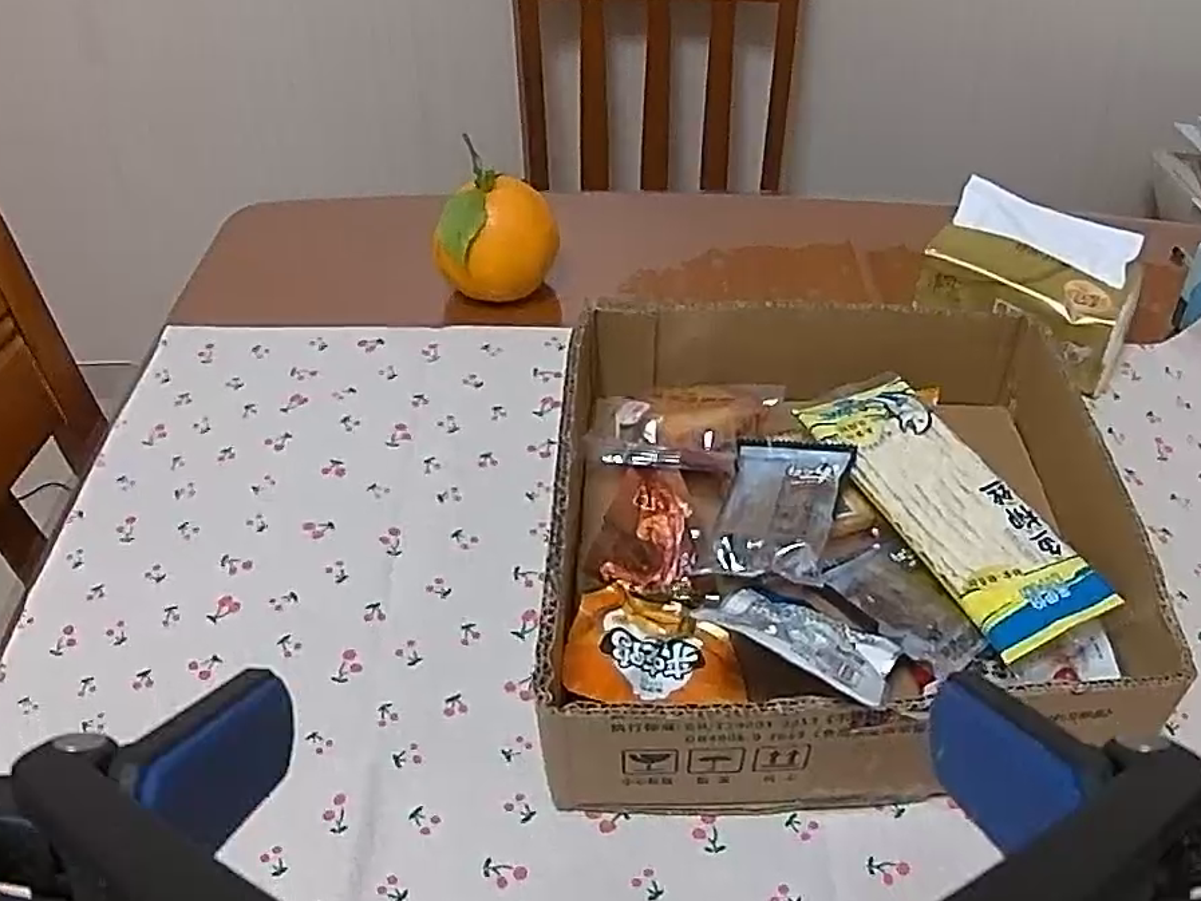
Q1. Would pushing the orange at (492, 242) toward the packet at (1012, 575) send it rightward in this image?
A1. Yes

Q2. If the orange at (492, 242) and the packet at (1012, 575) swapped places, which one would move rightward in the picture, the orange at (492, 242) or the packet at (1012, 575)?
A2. The orange

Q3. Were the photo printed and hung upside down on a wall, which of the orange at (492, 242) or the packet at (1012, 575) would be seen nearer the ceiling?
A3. The packet

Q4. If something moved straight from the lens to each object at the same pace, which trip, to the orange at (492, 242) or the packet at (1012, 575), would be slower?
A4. The orange

